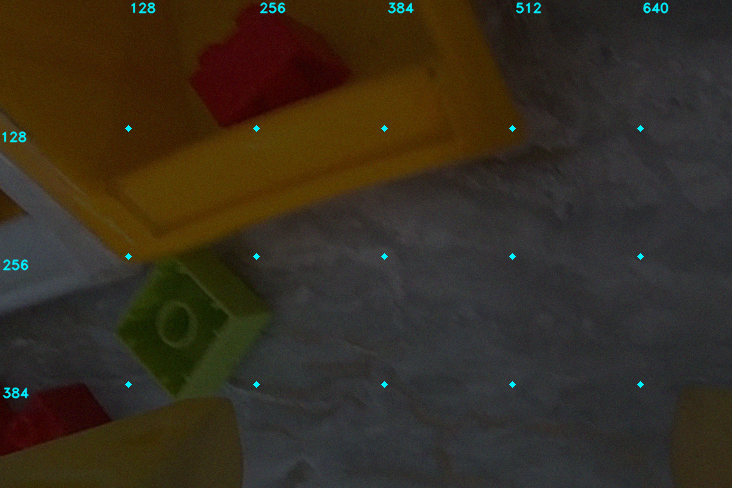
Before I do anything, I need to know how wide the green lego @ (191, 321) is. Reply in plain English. 1.5in or so.
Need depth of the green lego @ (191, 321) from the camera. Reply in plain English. It's roughly 8.4in from the lens.
